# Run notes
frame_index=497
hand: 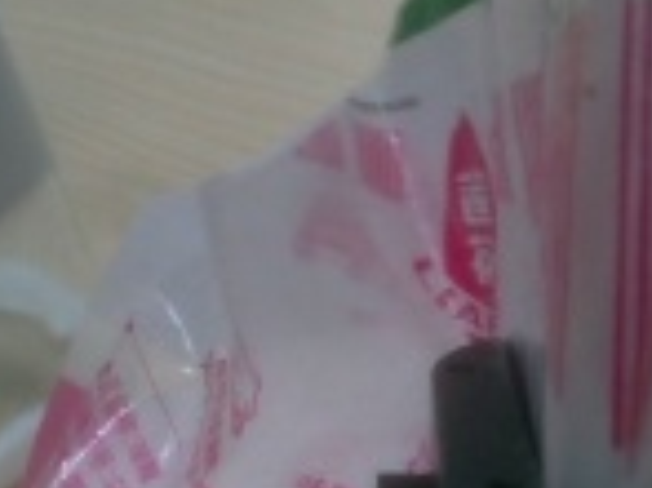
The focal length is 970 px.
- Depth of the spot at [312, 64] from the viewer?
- about 39.4 cm
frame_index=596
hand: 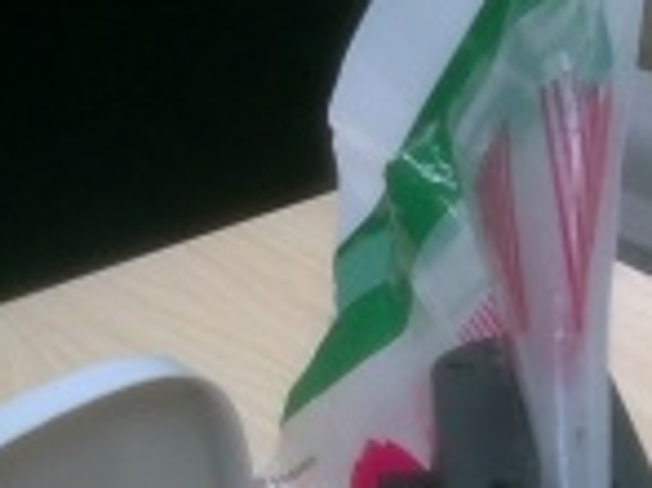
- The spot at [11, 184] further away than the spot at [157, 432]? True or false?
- true
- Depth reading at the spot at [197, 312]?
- about 54.1 cm
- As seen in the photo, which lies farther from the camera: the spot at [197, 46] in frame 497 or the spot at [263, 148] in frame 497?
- the spot at [197, 46] in frame 497
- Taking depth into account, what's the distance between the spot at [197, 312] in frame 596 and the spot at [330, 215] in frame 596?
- about 13.6 cm
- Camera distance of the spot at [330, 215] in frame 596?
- about 64.1 cm
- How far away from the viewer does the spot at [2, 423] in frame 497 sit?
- about 26.0 cm
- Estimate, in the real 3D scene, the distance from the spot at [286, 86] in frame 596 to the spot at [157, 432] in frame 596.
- about 76.6 cm
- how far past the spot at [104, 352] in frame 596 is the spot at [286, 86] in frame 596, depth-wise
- about 43.1 cm
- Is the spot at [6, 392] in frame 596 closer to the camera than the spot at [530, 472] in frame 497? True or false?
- false
